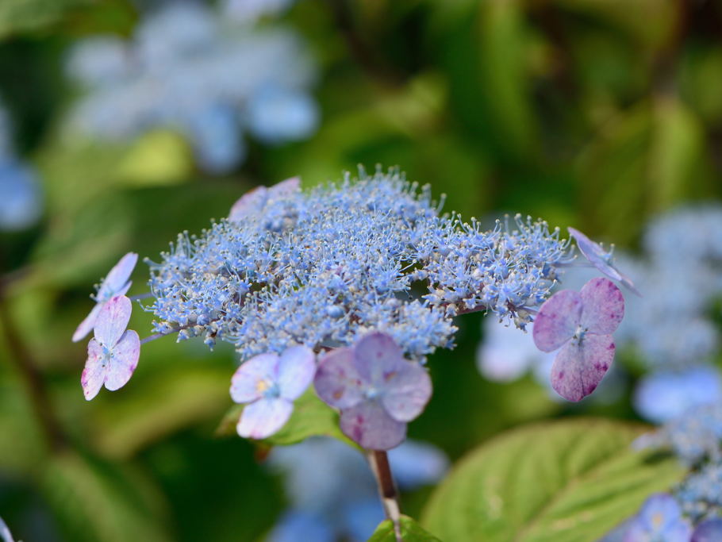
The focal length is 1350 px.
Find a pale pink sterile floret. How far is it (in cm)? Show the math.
Position in the image: (580, 336)
Edges: (566, 397), (593, 278)
Span in the image = sqrt((593 - 566)**2 + (397 - 278)**2) = 122 px
True span ~ 2.5 cm
Depth = focal length * true span / span in the image = 1350 * 2.5 / 122 = 27.7 cm
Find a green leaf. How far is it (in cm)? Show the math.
Position in the image: (297, 422)
Edges: (217, 428), (338, 420)
Span in the image = sqrt((338 - 217)**2 + (428 - 420)**2) = 121 px
True span ~ 2.9 cm
Depth = focal length * true span / span in the image = 1350 * 2.9 / 121 = 32.4 cm
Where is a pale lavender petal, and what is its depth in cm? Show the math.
Position in the image: (600, 259)
Edges: (568, 228), (639, 295)
Span in the image = sqrt((639 - 568)**2 + (295 - 228)**2) = 98 px
True span ~ 2.1 cm
Depth = focal length * true span / span in the image = 1350 * 2.1 / 98 = 28.9 cm
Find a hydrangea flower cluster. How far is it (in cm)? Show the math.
Position in the image: (354, 301)
Edges: (90, 313), (622, 297)
Span in the image = sqrt((622 - 90)**2 + (313 - 297)**2) = 532 px
True span ~ 11.1 cm
Depth = focal length * true span / span in the image = 1350 * 11.1 / 532 = 28.2 cm
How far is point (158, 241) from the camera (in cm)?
44.8
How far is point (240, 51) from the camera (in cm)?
57.0
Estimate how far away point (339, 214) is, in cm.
30.0
